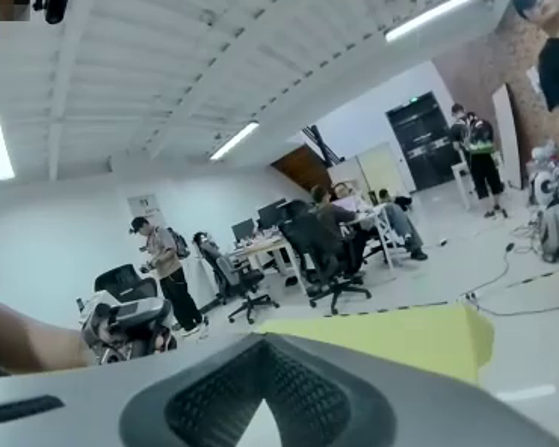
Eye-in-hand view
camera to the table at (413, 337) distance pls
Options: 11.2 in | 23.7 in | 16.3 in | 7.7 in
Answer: 16.3 in
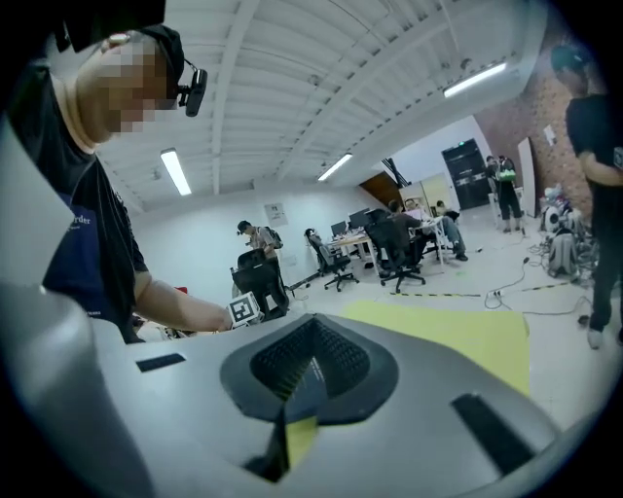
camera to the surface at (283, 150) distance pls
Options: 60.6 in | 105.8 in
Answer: 105.8 in
